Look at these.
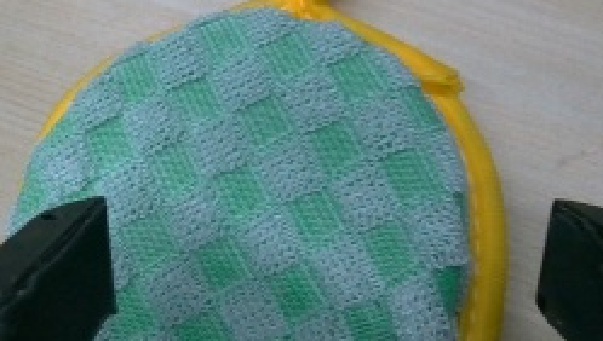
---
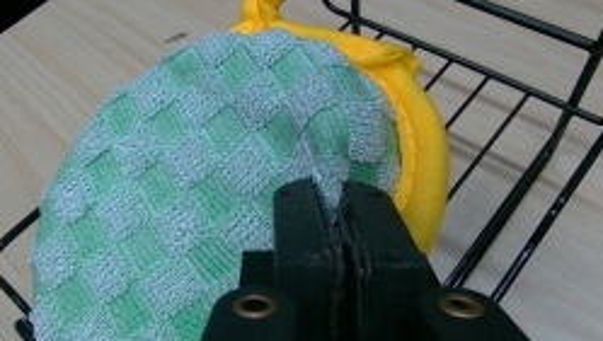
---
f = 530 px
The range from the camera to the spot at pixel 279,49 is 13 cm.
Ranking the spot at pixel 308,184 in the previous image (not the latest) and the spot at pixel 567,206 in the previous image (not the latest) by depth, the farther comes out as the spot at pixel 308,184 in the previous image (not the latest).
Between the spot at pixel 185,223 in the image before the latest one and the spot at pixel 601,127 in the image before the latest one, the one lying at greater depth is the spot at pixel 601,127 in the image before the latest one.
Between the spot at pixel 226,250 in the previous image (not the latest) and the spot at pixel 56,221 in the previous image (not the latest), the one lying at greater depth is the spot at pixel 226,250 in the previous image (not the latest).
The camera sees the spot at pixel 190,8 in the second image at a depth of 34 cm.
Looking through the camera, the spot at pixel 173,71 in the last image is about 14 cm away.
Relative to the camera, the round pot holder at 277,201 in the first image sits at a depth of 11 cm.
